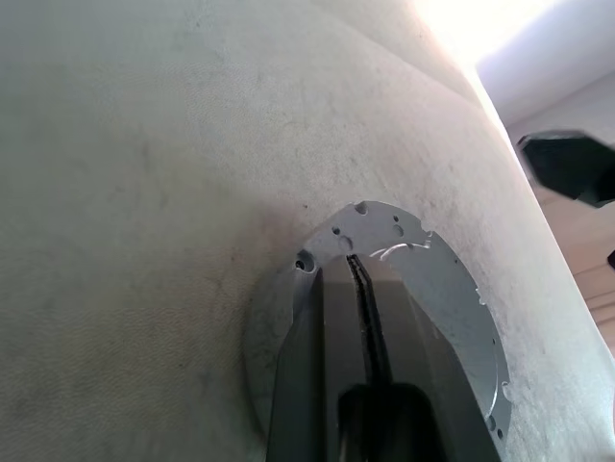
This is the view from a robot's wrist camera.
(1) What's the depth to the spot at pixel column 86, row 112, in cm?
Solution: 10
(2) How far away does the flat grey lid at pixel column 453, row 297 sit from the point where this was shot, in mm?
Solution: 145
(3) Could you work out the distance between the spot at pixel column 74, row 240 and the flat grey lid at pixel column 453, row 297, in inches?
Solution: 5
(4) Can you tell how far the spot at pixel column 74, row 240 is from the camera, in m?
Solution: 0.09
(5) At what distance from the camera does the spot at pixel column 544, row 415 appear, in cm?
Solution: 25
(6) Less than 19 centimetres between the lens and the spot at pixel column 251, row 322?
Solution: Yep.
